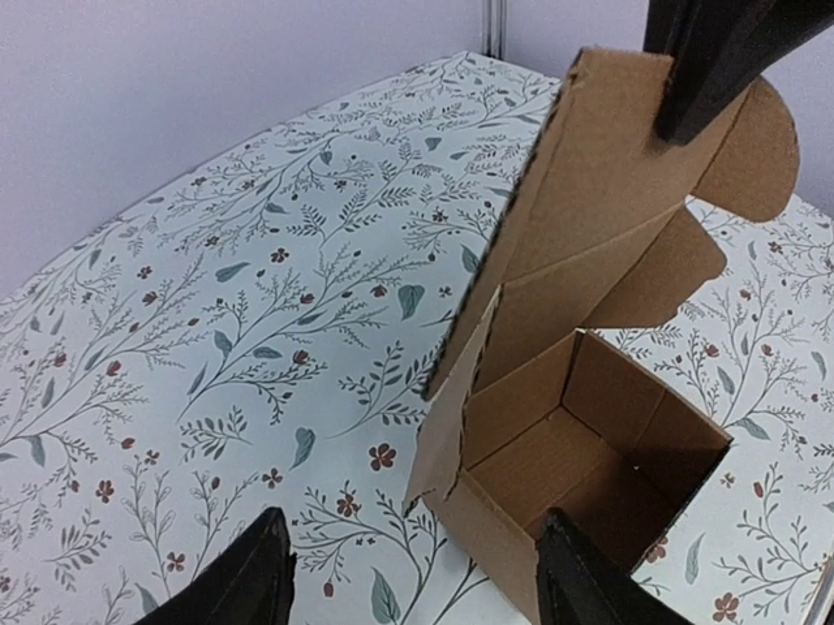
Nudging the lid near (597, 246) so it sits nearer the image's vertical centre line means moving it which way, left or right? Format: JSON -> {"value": "left"}
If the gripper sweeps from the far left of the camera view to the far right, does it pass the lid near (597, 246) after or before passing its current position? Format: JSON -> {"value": "after"}
